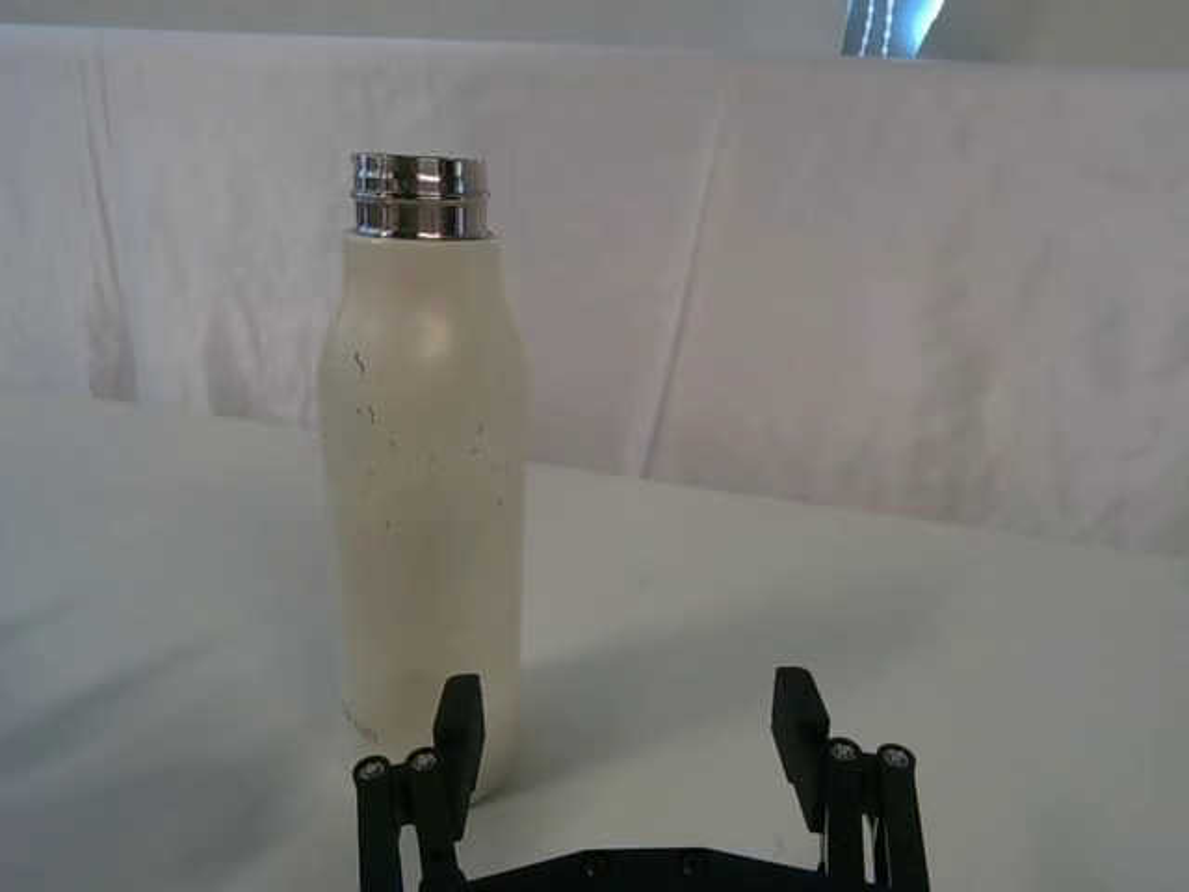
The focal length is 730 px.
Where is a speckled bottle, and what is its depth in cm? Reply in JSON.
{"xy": [422, 361], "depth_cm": 21.2}
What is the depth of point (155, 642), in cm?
35.2
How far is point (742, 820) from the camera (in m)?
0.28
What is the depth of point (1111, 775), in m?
0.31
